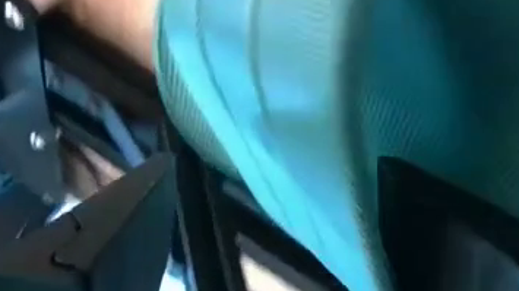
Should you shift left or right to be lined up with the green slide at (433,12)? Right
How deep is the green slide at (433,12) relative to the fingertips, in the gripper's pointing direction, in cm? Approximately 2.0 cm
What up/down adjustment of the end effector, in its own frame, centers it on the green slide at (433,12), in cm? Up 3.5 cm
